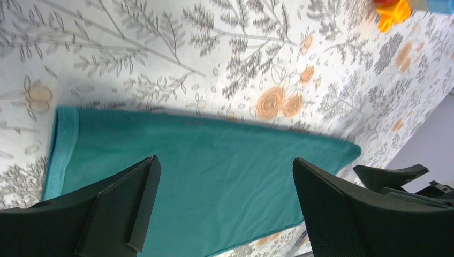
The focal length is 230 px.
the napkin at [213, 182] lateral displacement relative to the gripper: Left by 1.4 centimeters
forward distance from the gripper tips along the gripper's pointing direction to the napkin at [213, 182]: 4.1 centimeters
